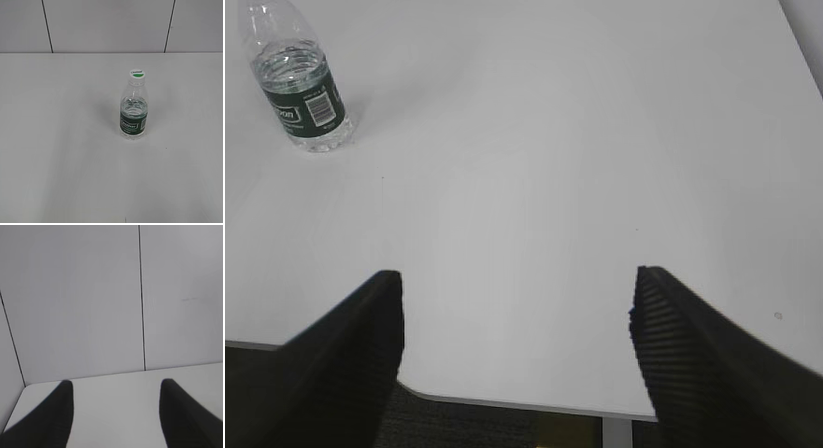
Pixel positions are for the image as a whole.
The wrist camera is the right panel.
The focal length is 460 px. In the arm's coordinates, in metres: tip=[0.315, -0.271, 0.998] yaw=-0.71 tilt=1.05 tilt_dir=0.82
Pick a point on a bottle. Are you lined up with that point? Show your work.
Bottle: pixel (299, 89)
Where the gripper would land, going straight down: (493, 446)
Gap right in the image ≈ -0.167 m
Gap up in the image ≈ 0.252 m
Image right, in the arm's axes = (cos(yaw), sin(yaw)) = (cos(-0.71), sin(-0.71)) = (0.758, -0.652)
Image up, in the arm's axes = (-sin(yaw), cos(yaw)) = (0.652, 0.758)
Move = gap right * image right + gap up * image up = -0.167 * (0.758, -0.652) + 0.252 * (0.652, 0.758) = (0.038, 0.300) m
New position = tip + move = (0.315, -0.271) + (0.038, 0.300) = (0.353, 0.029) m
Length of the move = sqrt(0.038^2 + 0.300^2) = 0.302 m
Lined up (within 0.02 m)? 0.302 >= 0.02, so no
